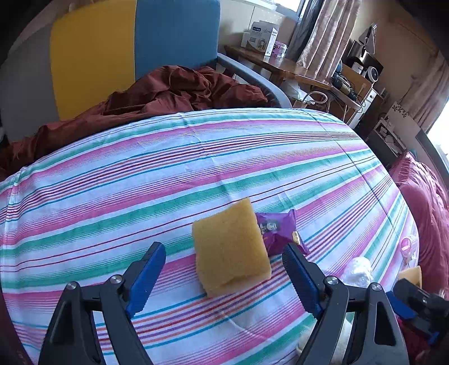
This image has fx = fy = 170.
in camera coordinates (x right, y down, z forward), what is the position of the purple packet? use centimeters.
(5.3, 3.0, 15.8)
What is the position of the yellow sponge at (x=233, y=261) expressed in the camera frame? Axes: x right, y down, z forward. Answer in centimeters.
(0.7, 4.8, 11.9)
